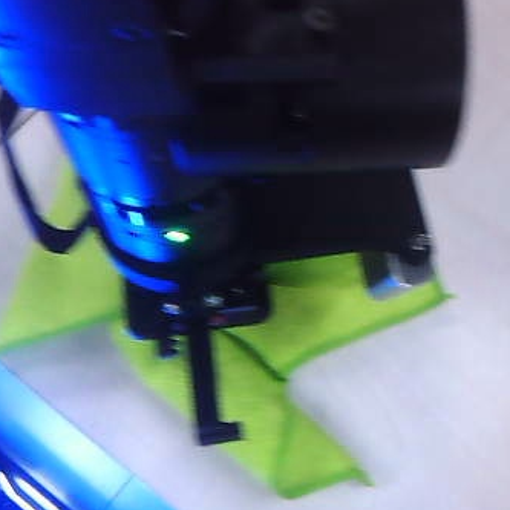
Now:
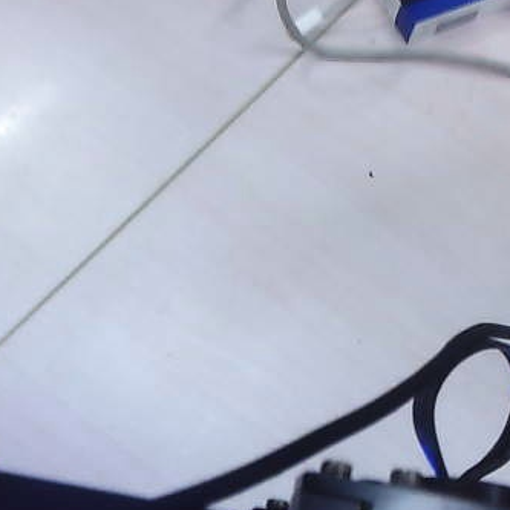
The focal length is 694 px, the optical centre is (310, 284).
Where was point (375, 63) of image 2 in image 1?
out of view
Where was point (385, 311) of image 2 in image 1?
hidden
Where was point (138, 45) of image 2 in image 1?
out of view
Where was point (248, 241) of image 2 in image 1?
hidden
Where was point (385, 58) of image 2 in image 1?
out of view
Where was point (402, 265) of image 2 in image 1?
hidden
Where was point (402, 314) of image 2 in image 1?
hidden
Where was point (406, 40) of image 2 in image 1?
out of view
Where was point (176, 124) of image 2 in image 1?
out of view
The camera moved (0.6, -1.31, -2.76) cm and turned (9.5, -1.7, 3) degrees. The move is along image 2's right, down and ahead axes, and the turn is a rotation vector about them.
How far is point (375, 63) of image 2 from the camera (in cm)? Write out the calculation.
In image 1: out of view, so can't triangulate
Estimated depth: about 51.7 cm
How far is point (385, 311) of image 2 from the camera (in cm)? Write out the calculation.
In image 1: hidden, so can't triangulate
Estimated depth: about 44.1 cm
